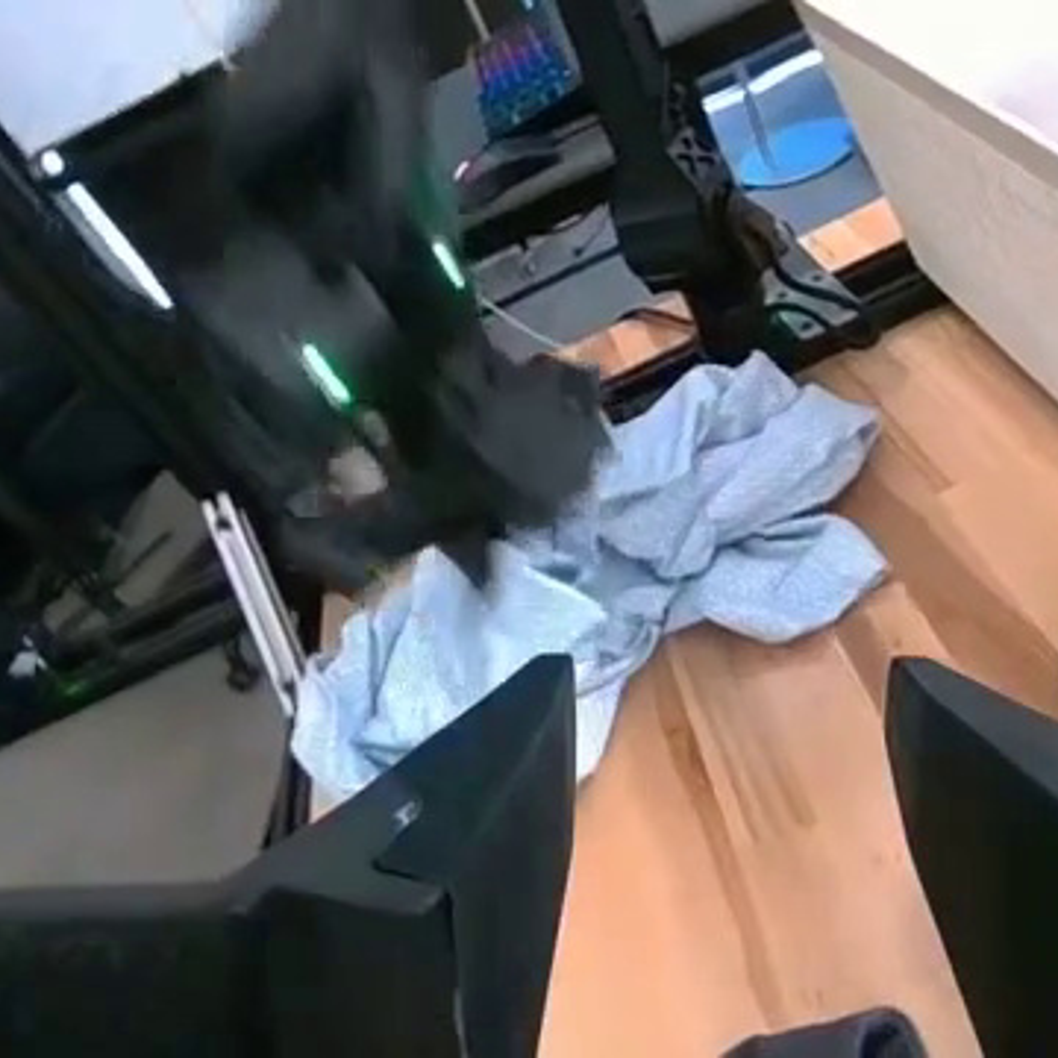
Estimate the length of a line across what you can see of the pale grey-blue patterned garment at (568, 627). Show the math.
Actual span ≈ 39.2 cm
Endpoints: (330, 789), (874, 420)
Span in the image = √((874 − 330)² + (789 − 420)²) = 657 px
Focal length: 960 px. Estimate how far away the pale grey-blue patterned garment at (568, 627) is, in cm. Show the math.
Distance from the camera = focal length × actual span / span in the image = 960 × 39.2 / 657 = 57.3 cm
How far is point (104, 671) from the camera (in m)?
0.730
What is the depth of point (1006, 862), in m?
0.079
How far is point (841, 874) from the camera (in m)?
0.417
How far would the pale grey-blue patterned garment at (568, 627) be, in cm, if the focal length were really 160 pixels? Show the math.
Distance from the camera = focal length × actual span / span in the image = 160 × 39.2 / 657 = 9.5 cm
